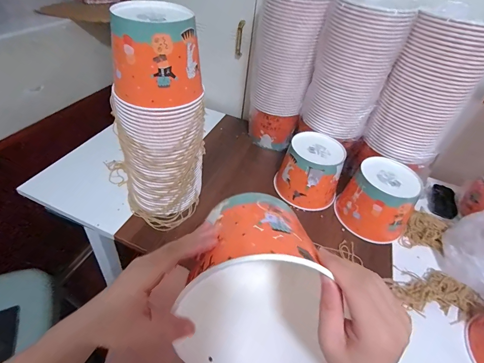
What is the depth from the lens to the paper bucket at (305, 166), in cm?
69.9
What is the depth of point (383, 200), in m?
0.578
